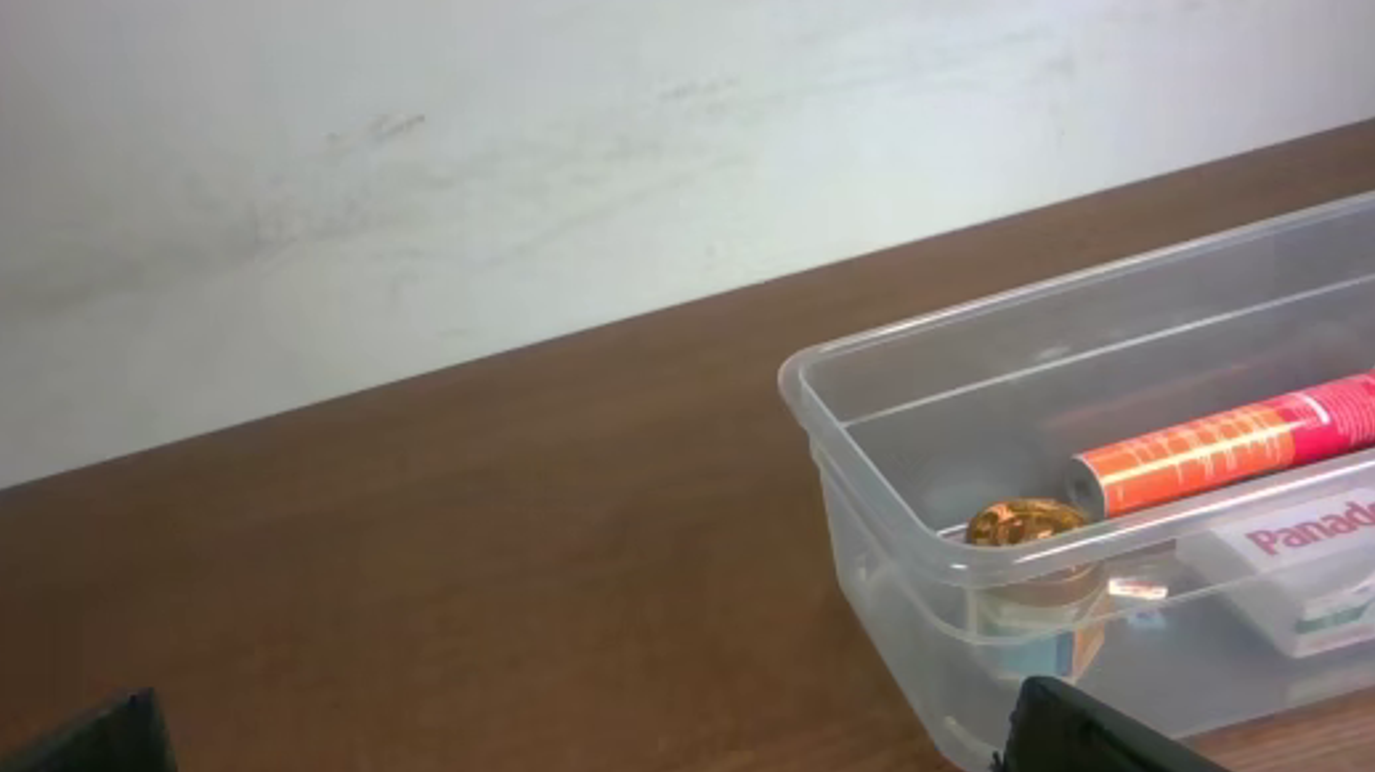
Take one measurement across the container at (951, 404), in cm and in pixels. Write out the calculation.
True span ≈ 16.0 cm
Opposite edges: (1108, 266), (1230, 723)
Span in pixels = √((1230 - 1108)² + (723 - 266)²) = 473 px
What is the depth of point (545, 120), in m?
0.559
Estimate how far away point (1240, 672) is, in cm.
25.2
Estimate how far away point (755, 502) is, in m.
0.408
